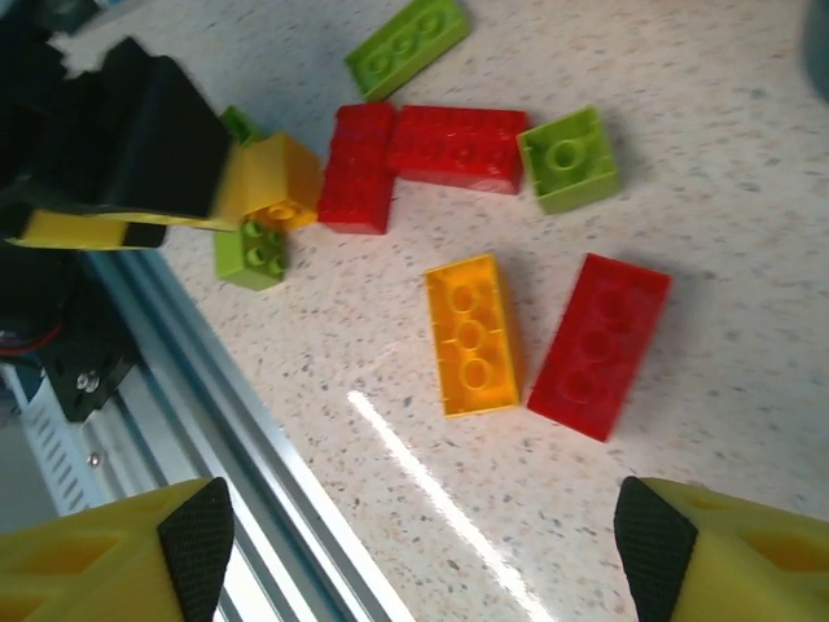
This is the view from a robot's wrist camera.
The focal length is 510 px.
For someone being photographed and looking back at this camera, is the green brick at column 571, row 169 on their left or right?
Left
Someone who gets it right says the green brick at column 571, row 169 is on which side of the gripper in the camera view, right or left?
Right
